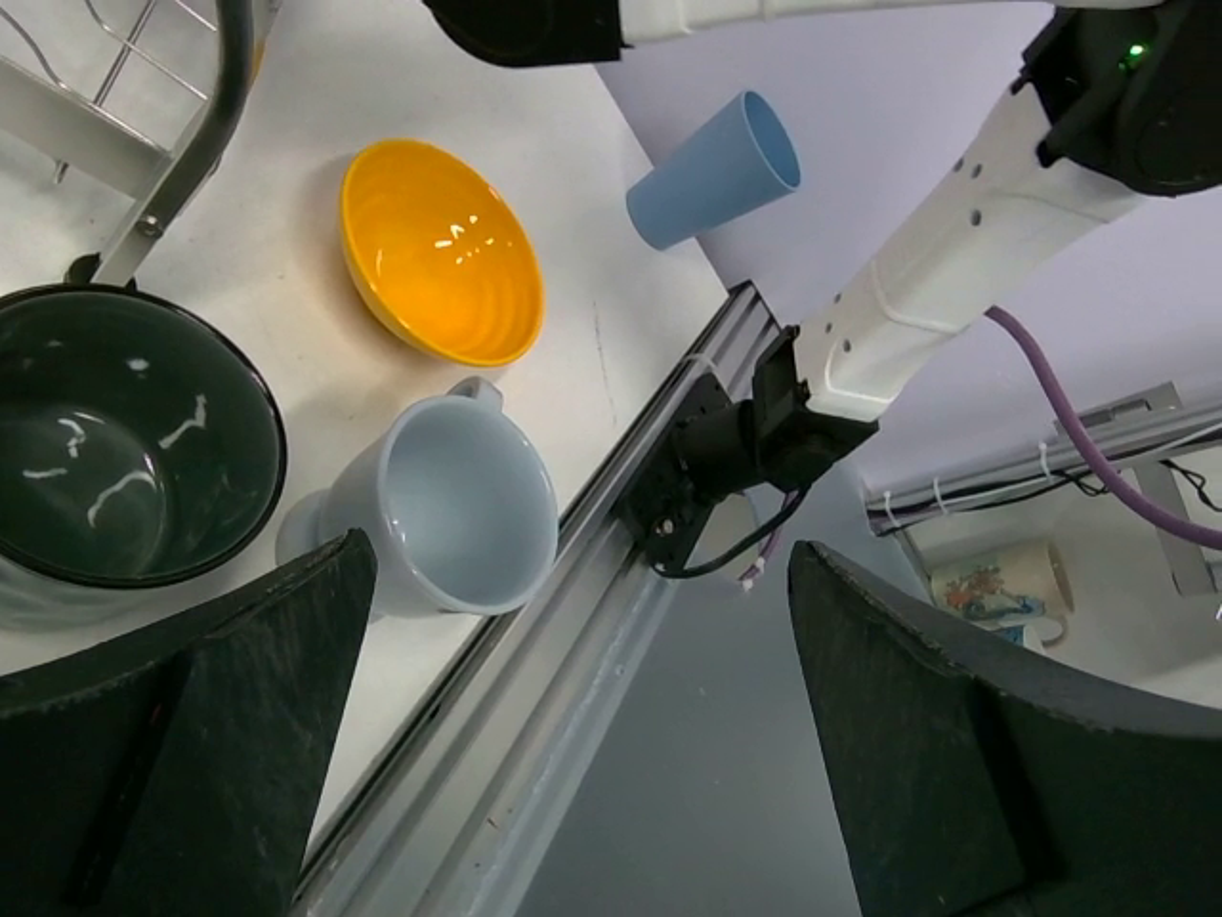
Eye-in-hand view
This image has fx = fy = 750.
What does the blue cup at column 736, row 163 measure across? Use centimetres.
7.0
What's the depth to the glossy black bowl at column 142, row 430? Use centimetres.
27.1
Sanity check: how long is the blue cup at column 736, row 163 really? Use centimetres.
14.2
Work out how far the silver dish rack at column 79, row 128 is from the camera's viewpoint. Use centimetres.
25.8
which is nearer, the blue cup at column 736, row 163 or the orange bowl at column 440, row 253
orange bowl
